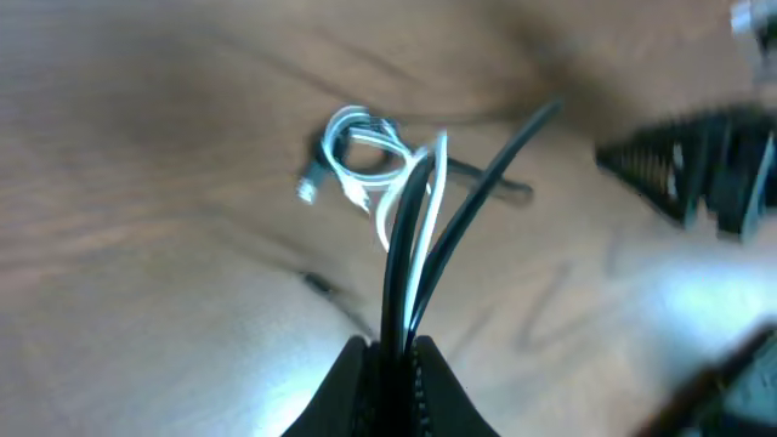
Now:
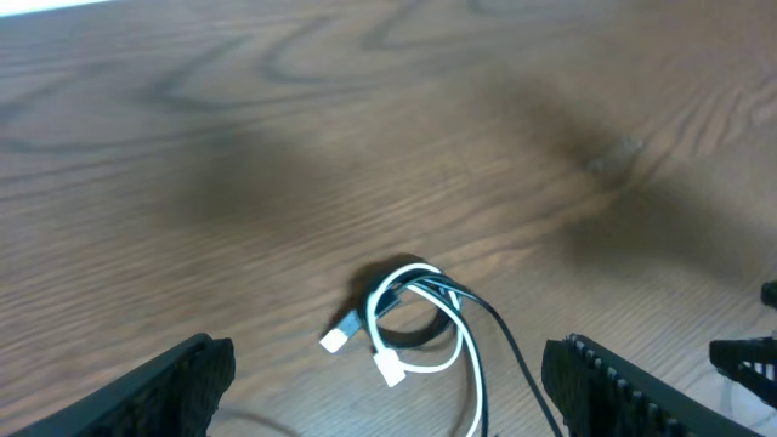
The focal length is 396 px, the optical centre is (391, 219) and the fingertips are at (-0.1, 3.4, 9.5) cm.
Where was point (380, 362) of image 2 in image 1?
[345, 188]
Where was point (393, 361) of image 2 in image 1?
[355, 182]
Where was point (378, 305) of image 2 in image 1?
[333, 149]
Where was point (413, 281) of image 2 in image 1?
[354, 127]
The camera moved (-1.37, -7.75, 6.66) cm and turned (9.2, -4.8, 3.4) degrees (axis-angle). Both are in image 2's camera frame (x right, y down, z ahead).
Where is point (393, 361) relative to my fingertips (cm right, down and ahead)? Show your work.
Match in image 1: (355, 182)
Lens distortion: small
Corrected for the turn = (355, 182) rotated by (-9.2, 4.8, -3.4) degrees = (388, 247)
Parallax in y = 247 - 361 = -114 px
Pixels from centre = 247 - 219 = 28 px
Depth = (focal length * move down - pixels from centre * move ahead) / parallax = (396 * (-7.75) - 28 * 6.66) / (-114) = (-3069 - 186.48) / (-114) = -3255.48 / (-114) = 28.6 cm
Right of the camera = (x - centre x) * depth / focal length = (393 - 391) * 28.6 / 396 = 0.1 cm
Down from the camera = (y - centre y) * depth / focal length = (361 - 219) * 28.6 / 396 = 10.3 cm
From the fingertips = (right, down, depth) - fingertips = (0.1, 10.3, 28.6) - (-0.1, 3.4, 9.5) = (0.2, 6.9, 19.1) cm
Is that point where the fingertips would close? no
